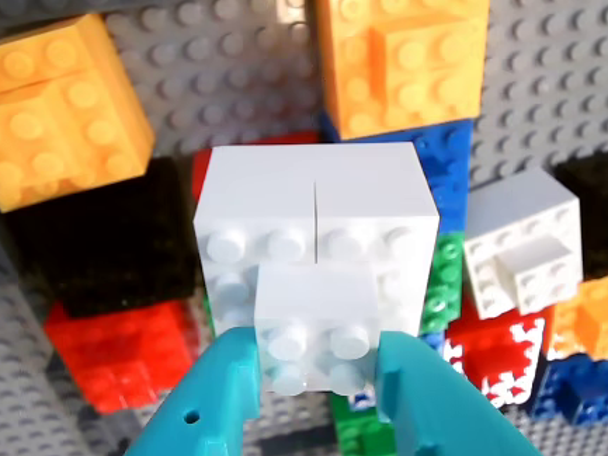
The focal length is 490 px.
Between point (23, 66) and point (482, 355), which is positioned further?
point (482, 355)

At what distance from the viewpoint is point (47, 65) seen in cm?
8.4

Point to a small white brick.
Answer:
(316, 336)

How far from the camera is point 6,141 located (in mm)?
82

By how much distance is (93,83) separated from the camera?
0.287 feet

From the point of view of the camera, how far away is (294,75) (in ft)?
0.365

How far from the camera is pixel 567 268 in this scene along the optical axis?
0.393ft

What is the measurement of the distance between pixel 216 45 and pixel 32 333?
0.326ft

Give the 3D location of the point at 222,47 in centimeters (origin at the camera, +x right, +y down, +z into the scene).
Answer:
(-1.8, -3.9, 10.5)

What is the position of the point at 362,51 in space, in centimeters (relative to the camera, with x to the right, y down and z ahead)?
(1.1, -3.4, 9.2)

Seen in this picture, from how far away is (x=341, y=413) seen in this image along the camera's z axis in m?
0.160

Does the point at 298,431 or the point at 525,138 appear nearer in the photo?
the point at 525,138

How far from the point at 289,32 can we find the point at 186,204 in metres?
0.048

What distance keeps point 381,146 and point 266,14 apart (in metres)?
0.038

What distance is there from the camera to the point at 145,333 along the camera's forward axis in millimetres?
119

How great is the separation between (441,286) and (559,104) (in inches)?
2.26

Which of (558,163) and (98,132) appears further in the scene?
(558,163)

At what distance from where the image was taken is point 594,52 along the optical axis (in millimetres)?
122
